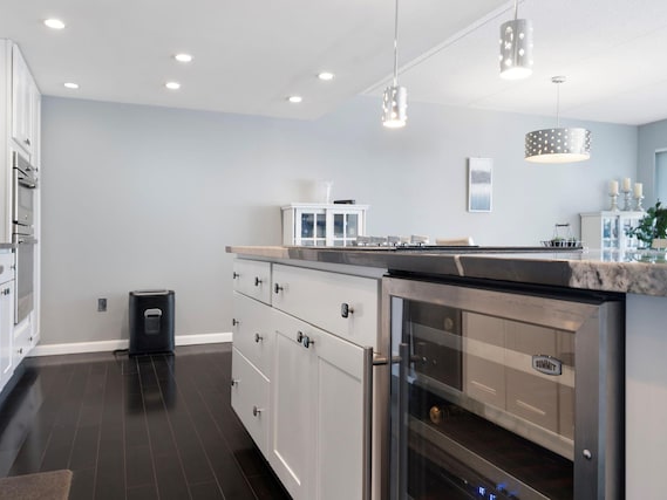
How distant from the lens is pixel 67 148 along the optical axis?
4.59 metres

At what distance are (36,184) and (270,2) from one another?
2565mm

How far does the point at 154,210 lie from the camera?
4.88 meters

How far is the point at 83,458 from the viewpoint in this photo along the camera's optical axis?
2.29m

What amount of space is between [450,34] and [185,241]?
2.99 metres

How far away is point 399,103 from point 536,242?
428cm

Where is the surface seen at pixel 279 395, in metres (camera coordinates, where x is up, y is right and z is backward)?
(-0.48, -0.18, -1.79)

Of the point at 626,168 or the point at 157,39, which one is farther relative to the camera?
the point at 626,168

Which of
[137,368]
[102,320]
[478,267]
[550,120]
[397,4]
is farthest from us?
[550,120]

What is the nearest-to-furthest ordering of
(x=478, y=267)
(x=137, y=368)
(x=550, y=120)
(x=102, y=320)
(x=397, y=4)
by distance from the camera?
1. (x=478, y=267)
2. (x=397, y=4)
3. (x=137, y=368)
4. (x=102, y=320)
5. (x=550, y=120)

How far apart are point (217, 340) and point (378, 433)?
4.14m

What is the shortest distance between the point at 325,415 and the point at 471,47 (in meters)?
3.53

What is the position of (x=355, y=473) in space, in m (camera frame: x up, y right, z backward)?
(-0.51, 0.05, -1.21)

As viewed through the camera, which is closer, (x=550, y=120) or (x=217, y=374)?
(x=217, y=374)

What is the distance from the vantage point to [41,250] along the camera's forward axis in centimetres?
453

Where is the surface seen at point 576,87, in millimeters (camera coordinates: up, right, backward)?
(1567, 2334, -5132)

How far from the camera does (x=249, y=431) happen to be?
2240 millimetres

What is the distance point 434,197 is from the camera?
5.86 meters

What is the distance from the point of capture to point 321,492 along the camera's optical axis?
1411mm

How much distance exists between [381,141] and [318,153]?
2.36 feet

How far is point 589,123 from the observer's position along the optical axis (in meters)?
6.62

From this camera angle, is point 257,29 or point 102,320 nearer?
point 257,29

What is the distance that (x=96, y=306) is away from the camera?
470cm
